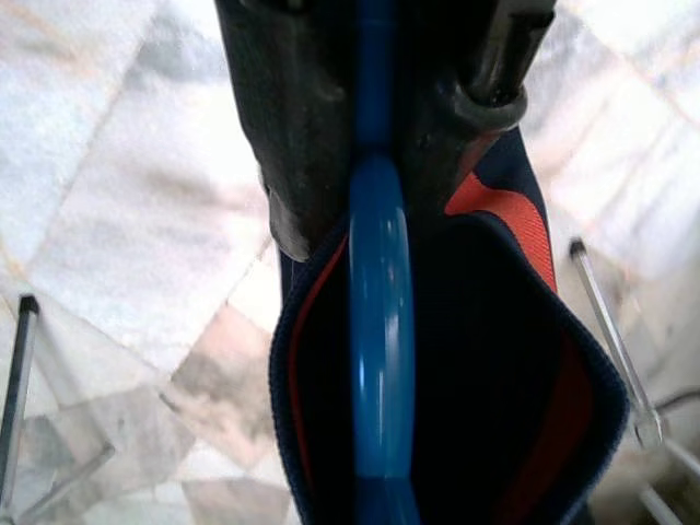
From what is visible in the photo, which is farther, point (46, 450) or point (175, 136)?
point (46, 450)

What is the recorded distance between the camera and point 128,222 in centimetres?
74.3

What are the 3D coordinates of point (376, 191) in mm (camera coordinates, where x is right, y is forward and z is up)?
(4, 61, 11)

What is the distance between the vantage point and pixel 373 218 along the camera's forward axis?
0.061 m

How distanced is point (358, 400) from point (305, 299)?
0.017m

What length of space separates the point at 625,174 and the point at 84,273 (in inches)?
41.36

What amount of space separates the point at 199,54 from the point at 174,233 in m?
0.299

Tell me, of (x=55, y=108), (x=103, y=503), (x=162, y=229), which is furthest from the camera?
(x=103, y=503)

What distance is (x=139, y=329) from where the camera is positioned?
85.6cm

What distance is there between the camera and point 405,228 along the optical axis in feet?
0.202

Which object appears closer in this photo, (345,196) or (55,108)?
(345,196)

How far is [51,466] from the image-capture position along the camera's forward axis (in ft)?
3.319

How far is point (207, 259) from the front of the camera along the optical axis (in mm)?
803

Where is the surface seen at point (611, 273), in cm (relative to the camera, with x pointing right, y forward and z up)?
(59.5, 98.6, -0.8)

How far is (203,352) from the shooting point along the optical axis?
2.983 ft

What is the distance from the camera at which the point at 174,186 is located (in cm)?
72.6

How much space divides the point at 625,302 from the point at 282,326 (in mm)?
1181

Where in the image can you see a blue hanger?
[372, 361]
